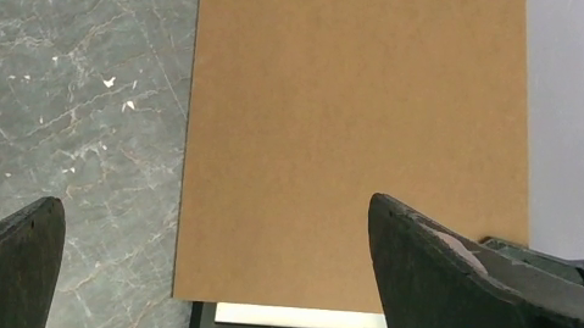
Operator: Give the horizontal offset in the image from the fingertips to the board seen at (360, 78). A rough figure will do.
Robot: 5 in right, more or less.
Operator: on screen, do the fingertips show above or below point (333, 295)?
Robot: The fingertips appear above point (333, 295) in the camera image.
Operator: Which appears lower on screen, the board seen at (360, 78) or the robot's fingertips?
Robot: In the picture, the robot's fingertips appear lower than the board seen at (360, 78).
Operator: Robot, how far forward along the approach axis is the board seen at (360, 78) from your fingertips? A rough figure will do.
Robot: 10 in forward.
